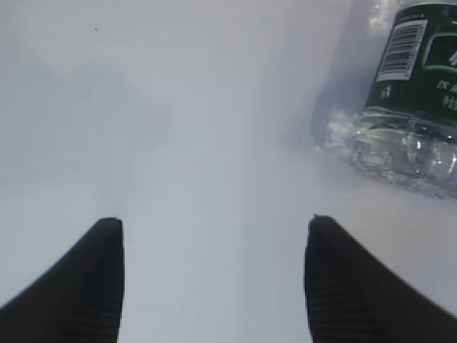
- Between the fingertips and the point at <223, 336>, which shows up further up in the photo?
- The fingertips are further up in the photo.
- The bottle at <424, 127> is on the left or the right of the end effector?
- Should be right.
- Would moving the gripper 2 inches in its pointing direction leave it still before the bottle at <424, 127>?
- Yes.
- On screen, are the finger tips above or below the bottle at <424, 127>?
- In the frame, the finger tips are below the bottle at <424, 127>.
